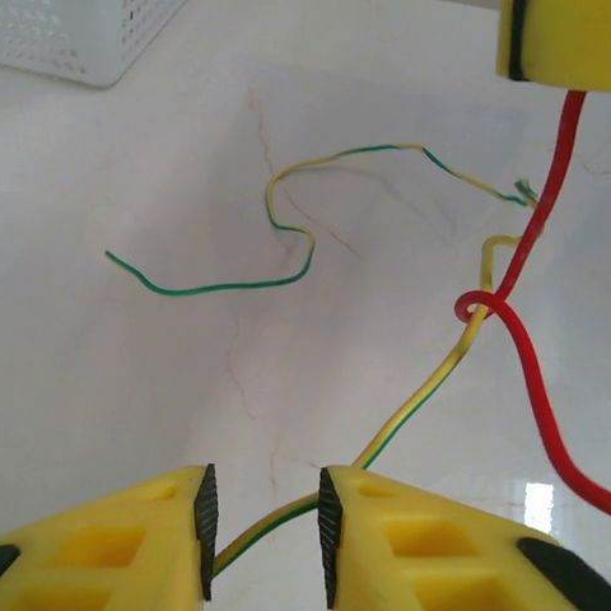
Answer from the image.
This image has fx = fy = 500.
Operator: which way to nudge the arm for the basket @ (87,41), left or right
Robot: left
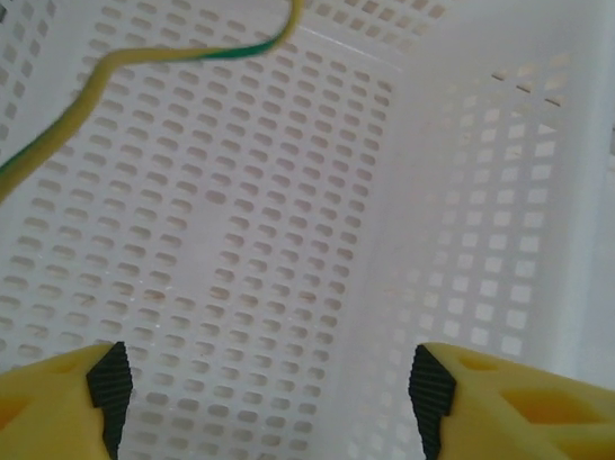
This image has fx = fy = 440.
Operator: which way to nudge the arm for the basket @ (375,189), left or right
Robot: right
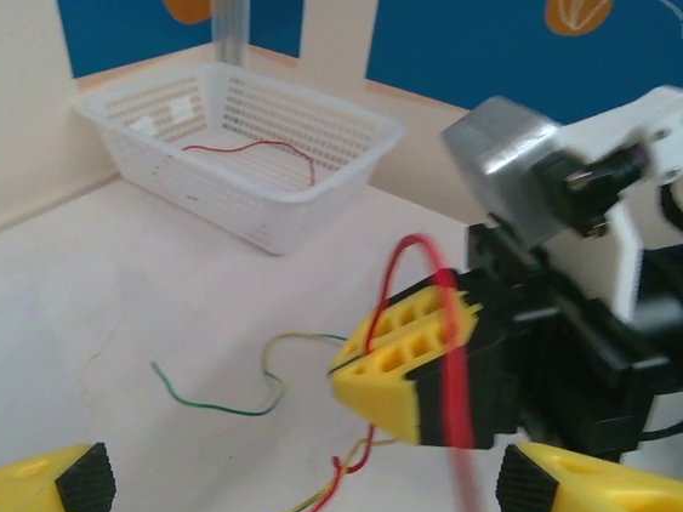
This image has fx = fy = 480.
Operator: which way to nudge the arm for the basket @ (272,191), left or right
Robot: left
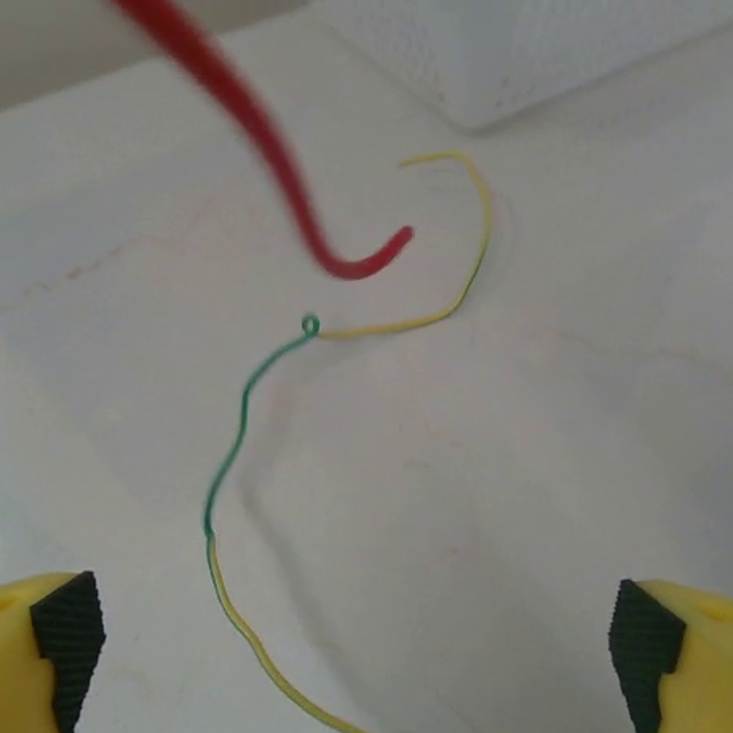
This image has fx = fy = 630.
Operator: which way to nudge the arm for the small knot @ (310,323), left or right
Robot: left
